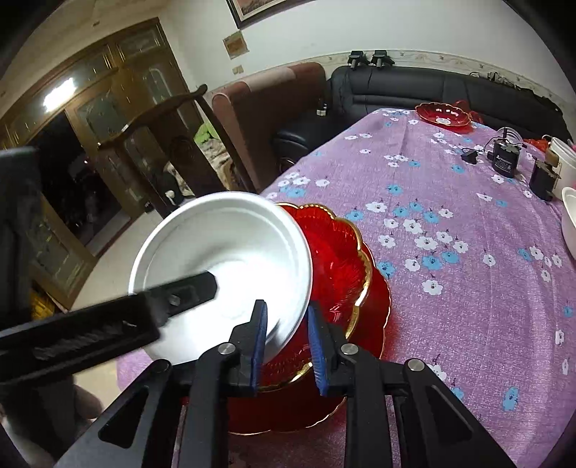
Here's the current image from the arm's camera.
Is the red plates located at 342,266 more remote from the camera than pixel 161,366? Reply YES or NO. YES
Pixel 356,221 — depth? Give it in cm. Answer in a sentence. The estimated depth of pixel 356,221 from the camera is 26.4 centimetres.
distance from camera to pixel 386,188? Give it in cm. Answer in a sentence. The range from the camera to pixel 386,188 is 29.0 centimetres.
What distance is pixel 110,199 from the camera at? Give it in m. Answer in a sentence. The range from the camera to pixel 110,199 is 2.598 metres.
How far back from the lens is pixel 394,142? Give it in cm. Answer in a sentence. The z-distance from the camera to pixel 394,142 is 38.0 centimetres.
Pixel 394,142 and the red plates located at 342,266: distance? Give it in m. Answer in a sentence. The vector from pixel 394,142 to the red plates located at 342,266 has a length of 0.378 metres.
